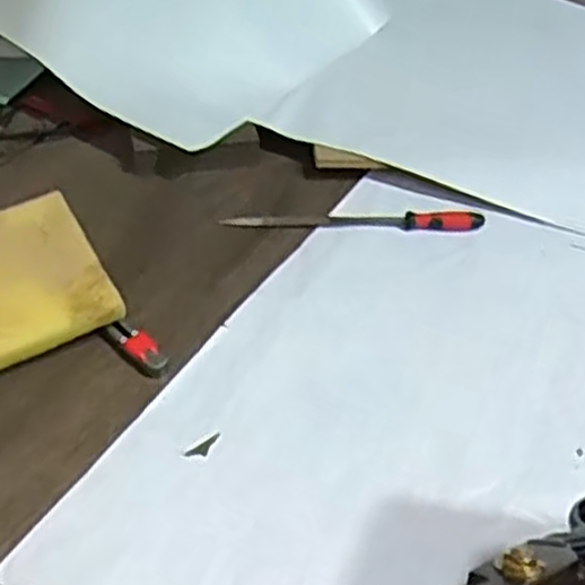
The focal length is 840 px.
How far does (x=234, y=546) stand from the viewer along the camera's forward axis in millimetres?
443

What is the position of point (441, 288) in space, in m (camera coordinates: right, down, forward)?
(0.103, -0.003, 0.575)

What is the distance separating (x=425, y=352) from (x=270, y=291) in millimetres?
111

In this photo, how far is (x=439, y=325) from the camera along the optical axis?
1.805ft

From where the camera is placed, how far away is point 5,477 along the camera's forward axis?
46.4 cm

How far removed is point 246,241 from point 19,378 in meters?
0.18

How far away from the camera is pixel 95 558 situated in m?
0.43

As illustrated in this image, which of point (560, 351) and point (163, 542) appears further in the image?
point (560, 351)

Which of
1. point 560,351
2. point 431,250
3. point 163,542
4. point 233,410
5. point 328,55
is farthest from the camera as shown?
point 328,55

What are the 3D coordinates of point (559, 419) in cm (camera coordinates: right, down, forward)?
(16.2, 7.7, 50.6)

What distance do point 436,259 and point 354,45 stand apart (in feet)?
0.94

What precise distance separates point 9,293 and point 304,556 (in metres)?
0.23

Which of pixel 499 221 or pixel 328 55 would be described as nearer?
pixel 499 221

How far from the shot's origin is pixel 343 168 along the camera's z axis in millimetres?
653

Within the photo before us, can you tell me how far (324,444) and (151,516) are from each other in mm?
101

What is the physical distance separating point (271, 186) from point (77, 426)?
25.7 cm

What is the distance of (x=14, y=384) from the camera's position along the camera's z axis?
50.6 centimetres

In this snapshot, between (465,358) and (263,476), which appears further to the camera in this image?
(465,358)

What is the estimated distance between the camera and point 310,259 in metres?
0.59

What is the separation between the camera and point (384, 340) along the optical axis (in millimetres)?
537

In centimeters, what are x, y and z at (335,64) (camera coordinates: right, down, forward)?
(4.1, -21.4, 77.4)

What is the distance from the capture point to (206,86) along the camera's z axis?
28.78 inches

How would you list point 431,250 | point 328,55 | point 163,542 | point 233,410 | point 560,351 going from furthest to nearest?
1. point 328,55
2. point 431,250
3. point 560,351
4. point 233,410
5. point 163,542
